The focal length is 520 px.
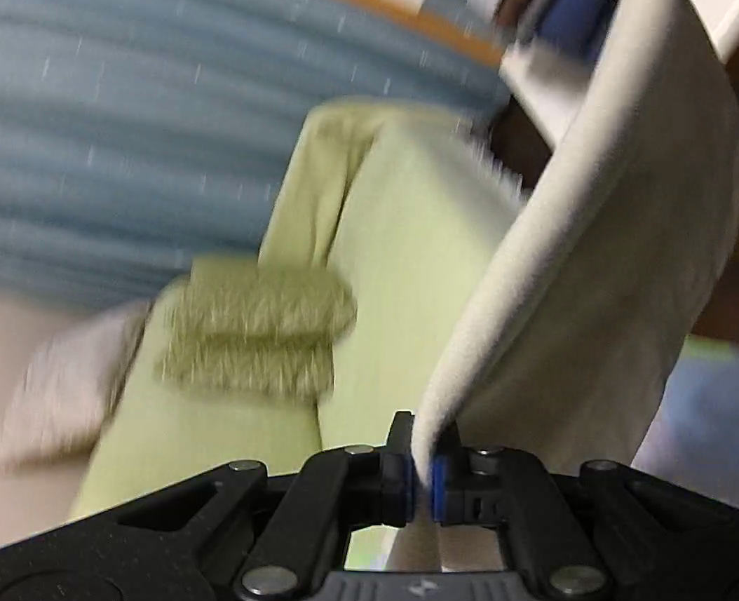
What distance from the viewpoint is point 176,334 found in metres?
1.044

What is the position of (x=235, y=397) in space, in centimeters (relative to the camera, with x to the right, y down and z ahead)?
(-29.6, 21.0, 112.0)

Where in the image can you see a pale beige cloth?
(623, 239)

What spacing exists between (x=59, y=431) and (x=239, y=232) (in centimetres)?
78.6

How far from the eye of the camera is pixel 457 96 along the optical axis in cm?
138.7

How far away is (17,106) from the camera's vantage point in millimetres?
1206

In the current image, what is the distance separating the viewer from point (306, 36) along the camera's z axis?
1.249m

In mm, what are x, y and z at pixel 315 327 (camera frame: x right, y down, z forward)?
(-111, 56, 1085)

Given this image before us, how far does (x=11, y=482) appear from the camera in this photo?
109.1 cm

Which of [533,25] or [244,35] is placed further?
[244,35]

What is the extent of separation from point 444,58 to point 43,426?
4.605ft

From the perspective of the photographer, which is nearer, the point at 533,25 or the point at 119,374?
the point at 533,25

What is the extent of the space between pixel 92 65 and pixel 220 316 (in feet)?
2.715

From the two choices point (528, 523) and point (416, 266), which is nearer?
point (528, 523)

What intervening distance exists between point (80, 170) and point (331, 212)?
2.565 ft

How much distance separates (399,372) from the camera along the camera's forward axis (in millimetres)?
821

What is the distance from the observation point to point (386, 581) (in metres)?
0.061

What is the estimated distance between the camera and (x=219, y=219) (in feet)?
5.019
